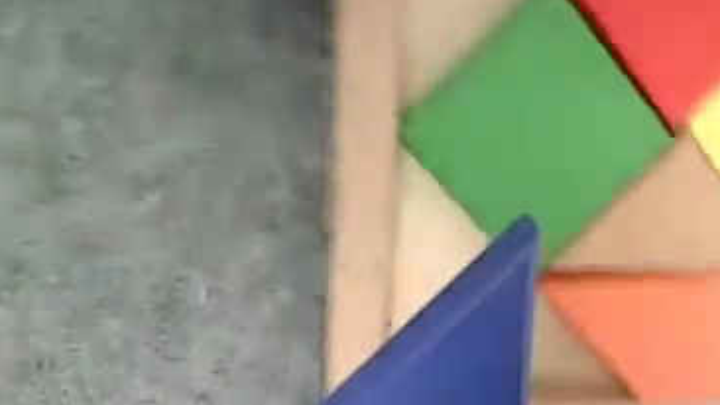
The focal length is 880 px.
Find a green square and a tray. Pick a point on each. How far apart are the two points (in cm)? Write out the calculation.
Green square: pixel (538, 120), depth ~ 15.6 cm
Tray: pixel (364, 150), depth ~ 15.2 cm
Offset in the image plane ~ 3.1 cm
Depth offset = 15.6 - 15.2 = 0.4 cm
Distance = sqrt(offset in the image plane**2 + depth offset**2) = sqrt(3.1**2 + 0.4**2) = 3.1 cm
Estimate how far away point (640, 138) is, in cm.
15.8
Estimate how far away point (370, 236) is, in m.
0.157
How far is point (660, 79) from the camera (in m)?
0.157
